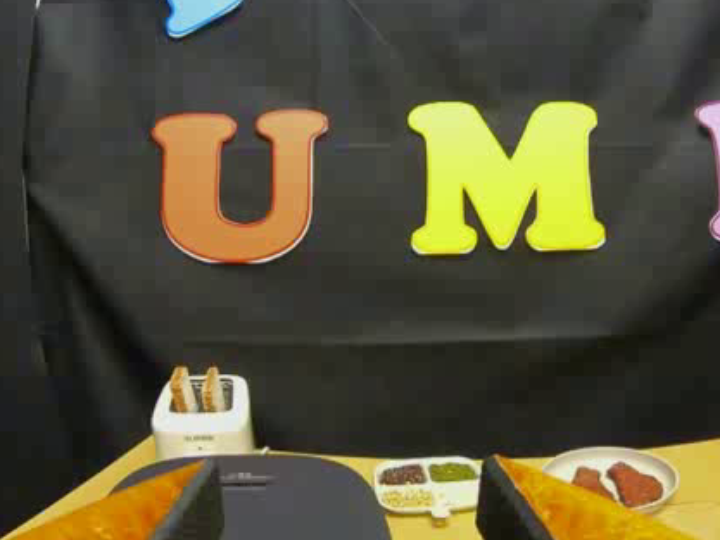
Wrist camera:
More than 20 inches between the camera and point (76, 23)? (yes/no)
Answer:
yes
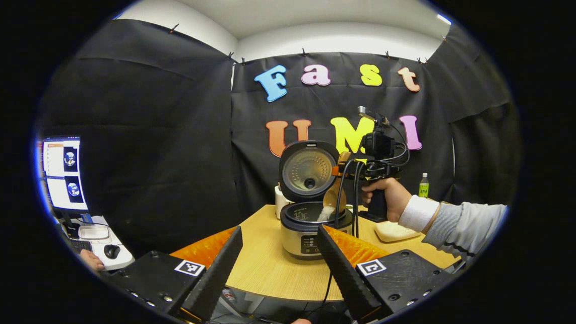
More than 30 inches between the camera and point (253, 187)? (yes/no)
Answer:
yes
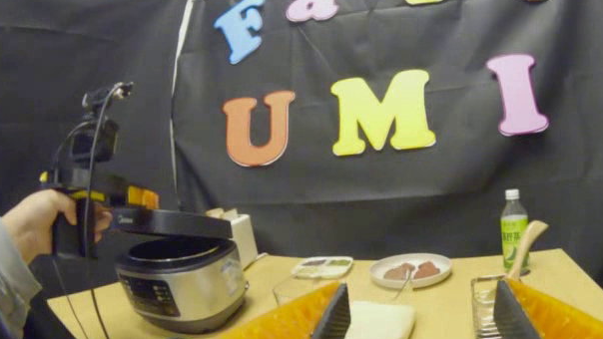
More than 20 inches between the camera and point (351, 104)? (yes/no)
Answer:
yes
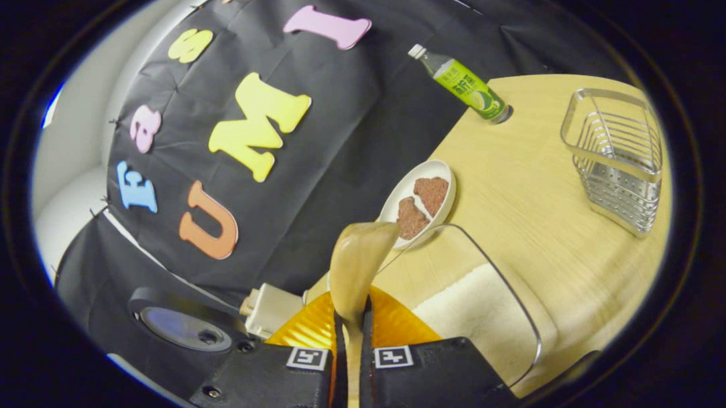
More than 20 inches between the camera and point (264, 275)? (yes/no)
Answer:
yes
